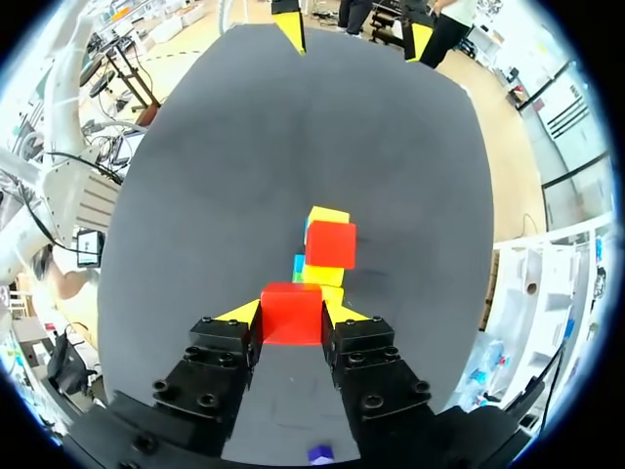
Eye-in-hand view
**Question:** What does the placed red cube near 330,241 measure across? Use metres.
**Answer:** 0.032 m

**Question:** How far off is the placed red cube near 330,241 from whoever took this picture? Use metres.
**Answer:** 0.130 m

